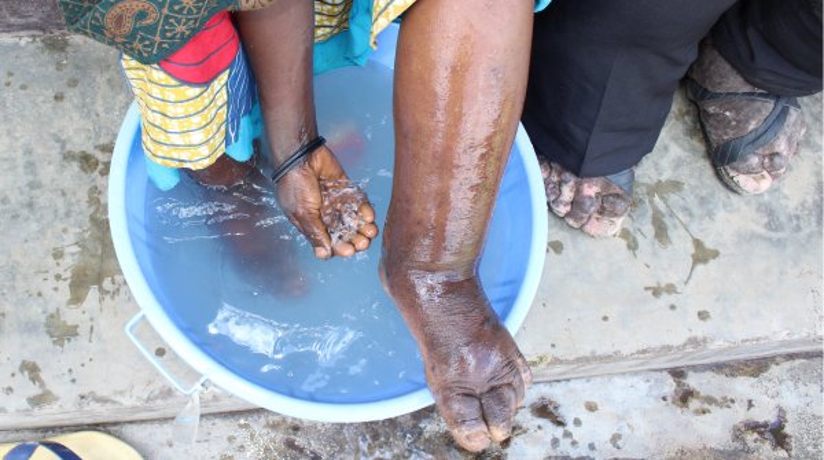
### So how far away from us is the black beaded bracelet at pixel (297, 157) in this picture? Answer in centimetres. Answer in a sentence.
From the lens, the black beaded bracelet at pixel (297, 157) is about 115.7 centimetres away.

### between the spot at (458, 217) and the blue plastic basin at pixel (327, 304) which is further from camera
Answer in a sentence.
In terms of distance to the camera, between the spot at (458, 217) and the blue plastic basin at pixel (327, 304) the larger belongs to the blue plastic basin at pixel (327, 304).

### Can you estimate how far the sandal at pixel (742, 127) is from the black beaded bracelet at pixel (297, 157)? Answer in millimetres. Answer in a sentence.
Taking depth into account, the black beaded bracelet at pixel (297, 157) and the sandal at pixel (742, 127) are 528 millimetres apart.

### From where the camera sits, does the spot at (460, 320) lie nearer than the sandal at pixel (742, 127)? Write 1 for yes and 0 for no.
1

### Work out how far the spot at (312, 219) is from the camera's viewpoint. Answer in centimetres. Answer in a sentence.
Looking through the camera, the spot at (312, 219) is about 119.1 centimetres away.

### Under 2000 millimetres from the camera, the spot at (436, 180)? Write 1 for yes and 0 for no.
1

